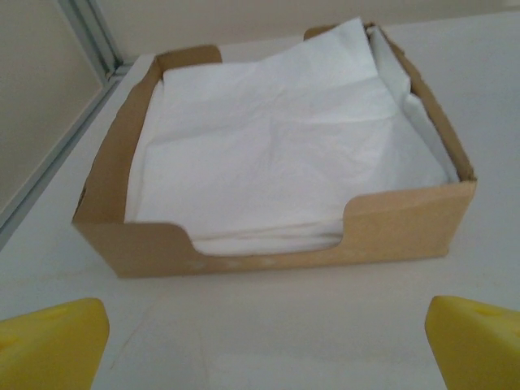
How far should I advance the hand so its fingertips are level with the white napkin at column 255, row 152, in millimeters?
About 150 mm.
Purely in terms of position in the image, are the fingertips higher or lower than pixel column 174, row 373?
Higher.
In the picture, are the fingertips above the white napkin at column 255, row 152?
No.
